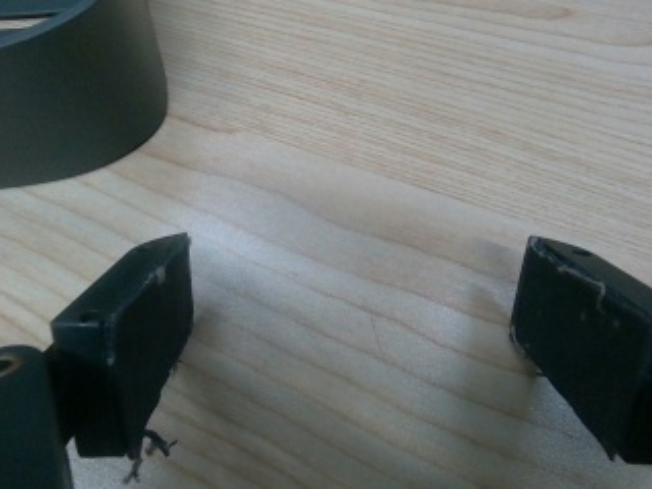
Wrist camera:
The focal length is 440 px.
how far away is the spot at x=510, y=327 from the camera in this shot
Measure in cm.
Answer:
13.3 cm
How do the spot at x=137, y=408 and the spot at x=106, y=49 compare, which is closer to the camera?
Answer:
the spot at x=137, y=408
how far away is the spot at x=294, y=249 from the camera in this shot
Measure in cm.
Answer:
14.7 cm
